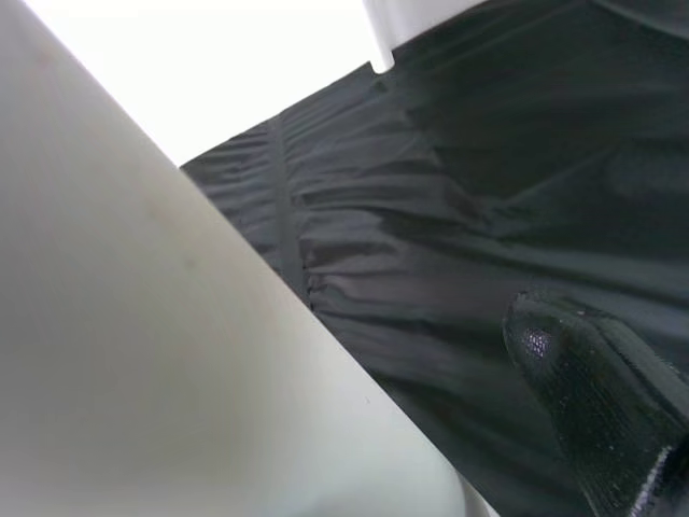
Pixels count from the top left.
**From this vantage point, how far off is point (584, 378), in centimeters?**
Roughly 7.3 centimeters

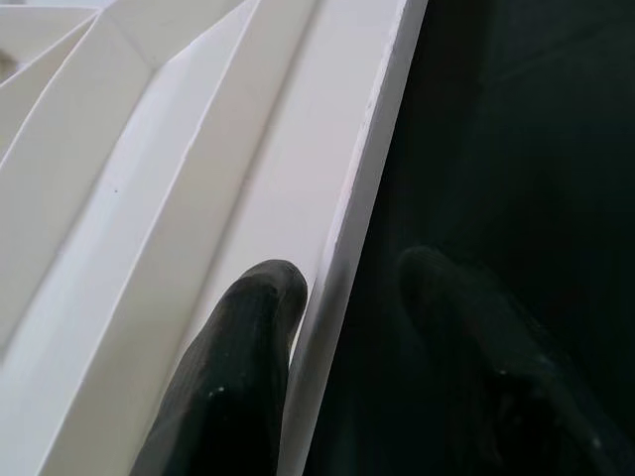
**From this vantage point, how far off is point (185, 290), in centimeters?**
Roughly 15.1 centimeters

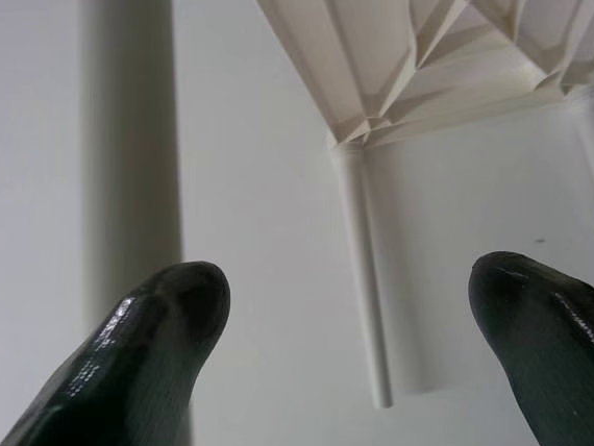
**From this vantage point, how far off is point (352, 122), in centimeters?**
Roughly 57.1 centimeters

